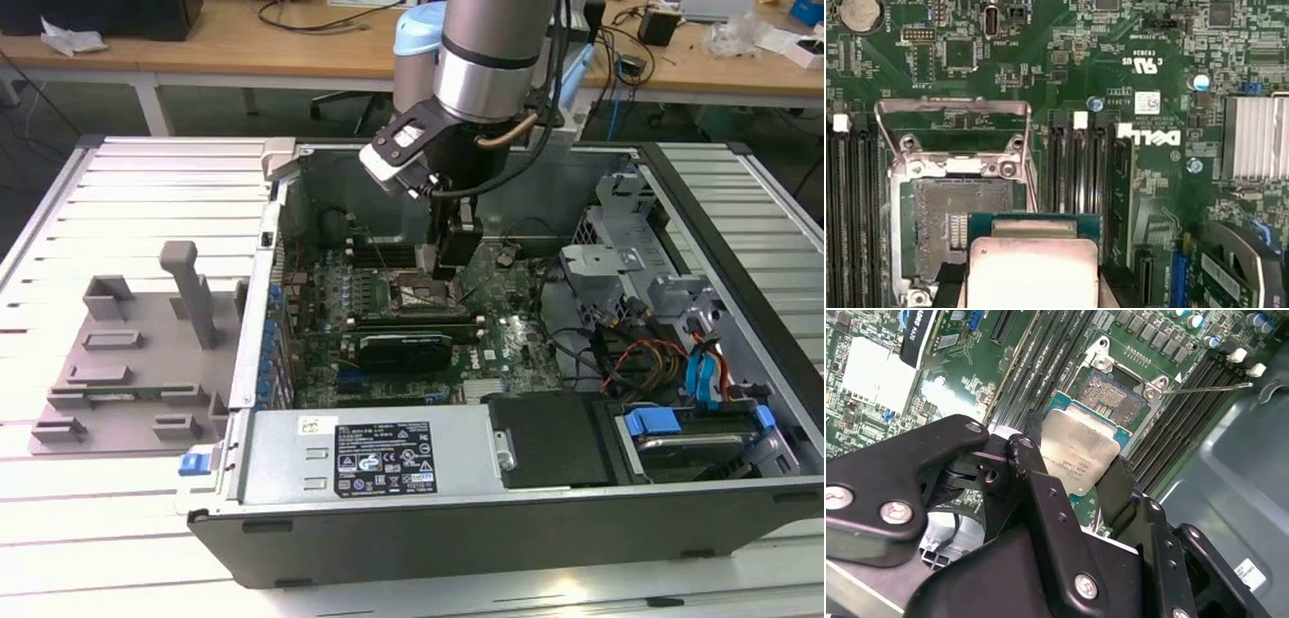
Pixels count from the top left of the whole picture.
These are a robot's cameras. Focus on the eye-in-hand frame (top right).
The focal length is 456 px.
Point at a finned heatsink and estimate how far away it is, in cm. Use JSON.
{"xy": [1273, 137], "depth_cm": 23.1}
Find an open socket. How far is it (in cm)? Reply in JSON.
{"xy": [949, 222], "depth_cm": 23.7}
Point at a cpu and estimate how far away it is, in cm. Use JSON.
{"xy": [1032, 297], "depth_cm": 14.5}
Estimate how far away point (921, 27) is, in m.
0.233
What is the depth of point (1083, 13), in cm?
23.3
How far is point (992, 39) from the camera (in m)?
0.234
